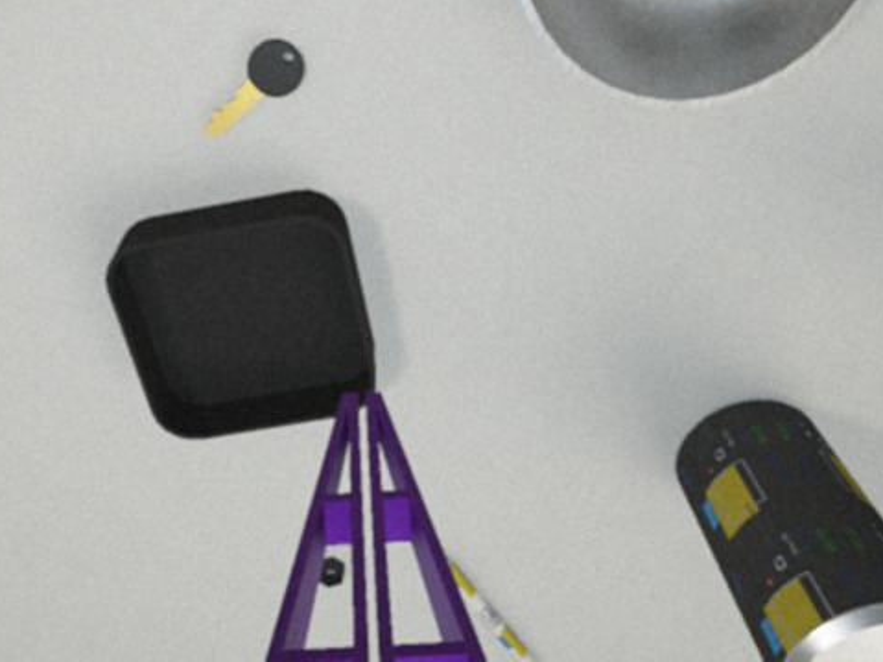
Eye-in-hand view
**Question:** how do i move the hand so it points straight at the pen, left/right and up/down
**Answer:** 7.2 cm to the right, 29.3 cm down.

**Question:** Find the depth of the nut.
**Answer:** 45.2 cm.

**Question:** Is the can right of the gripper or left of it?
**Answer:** Right.

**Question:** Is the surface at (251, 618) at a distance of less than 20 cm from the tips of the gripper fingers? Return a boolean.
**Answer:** False

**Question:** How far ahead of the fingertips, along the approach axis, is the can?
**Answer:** 13.2 cm.

